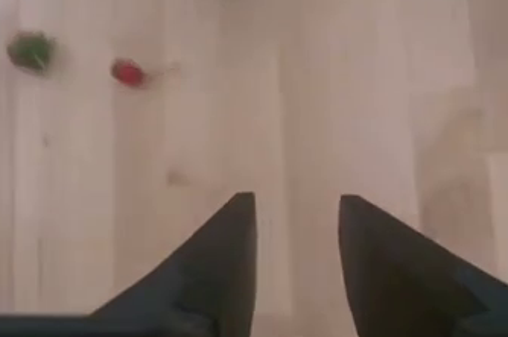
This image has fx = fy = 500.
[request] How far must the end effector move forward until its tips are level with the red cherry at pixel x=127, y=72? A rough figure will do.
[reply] Approximately 0.29 metres.
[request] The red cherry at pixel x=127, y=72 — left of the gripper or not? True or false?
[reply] True.
